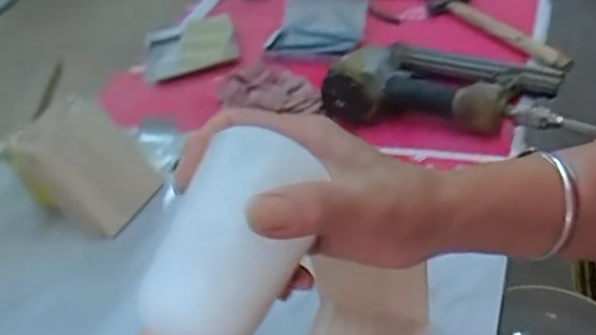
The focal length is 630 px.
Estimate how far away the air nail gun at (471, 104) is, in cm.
71.1
